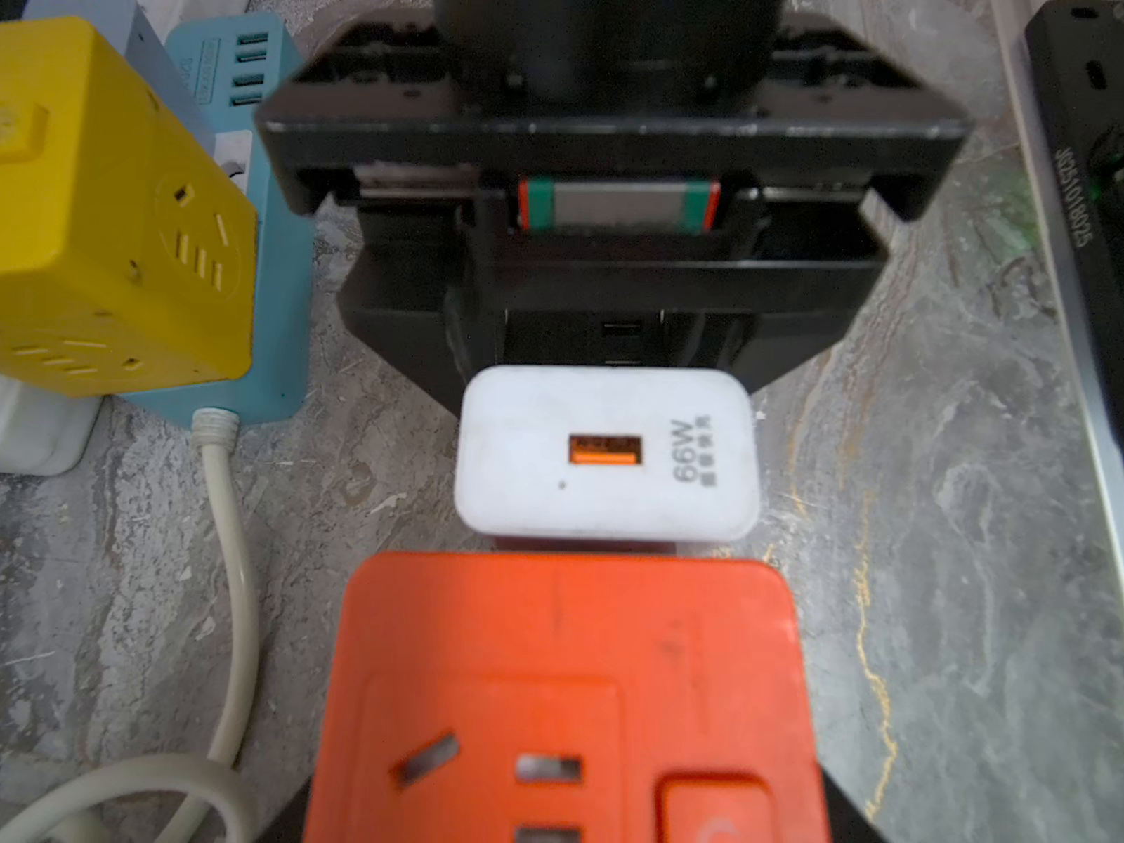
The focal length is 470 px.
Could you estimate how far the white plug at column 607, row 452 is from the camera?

Close to 3.0 in.

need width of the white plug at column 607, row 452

Around 1.0 in across.

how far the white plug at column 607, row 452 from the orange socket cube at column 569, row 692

I get 1.3 in.

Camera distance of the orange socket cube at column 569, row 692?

I'd say 2.2 in.

